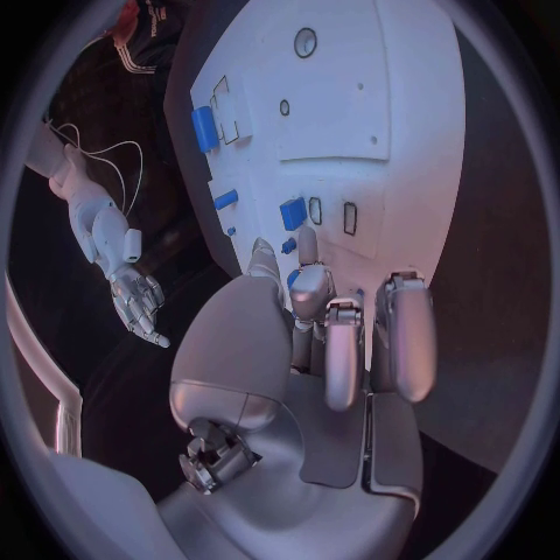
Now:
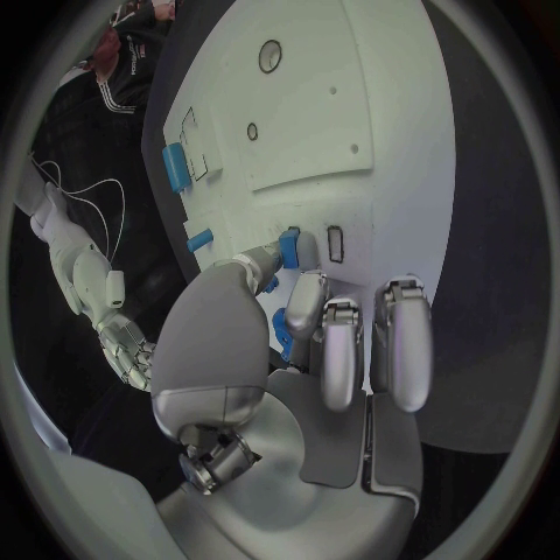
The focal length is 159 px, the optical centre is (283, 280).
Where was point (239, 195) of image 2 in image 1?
[267, 162]
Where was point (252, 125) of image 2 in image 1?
[285, 102]
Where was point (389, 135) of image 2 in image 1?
[405, 134]
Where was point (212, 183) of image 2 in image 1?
[241, 148]
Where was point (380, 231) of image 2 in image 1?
[390, 214]
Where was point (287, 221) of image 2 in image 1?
[310, 191]
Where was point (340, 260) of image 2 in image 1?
[352, 233]
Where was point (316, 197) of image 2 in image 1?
[337, 175]
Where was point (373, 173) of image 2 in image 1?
[389, 163]
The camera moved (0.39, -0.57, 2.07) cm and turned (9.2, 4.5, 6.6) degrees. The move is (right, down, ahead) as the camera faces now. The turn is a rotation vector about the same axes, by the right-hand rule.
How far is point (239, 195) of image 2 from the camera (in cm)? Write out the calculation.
Same point in image 1: (267, 162)
Lens distortion: too large to triangulate
Depth ≈ 16.2 cm
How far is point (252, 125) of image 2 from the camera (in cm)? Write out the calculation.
Same point in image 1: (285, 102)
Lens distortion: too large to triangulate
Depth ≈ 10.5 cm
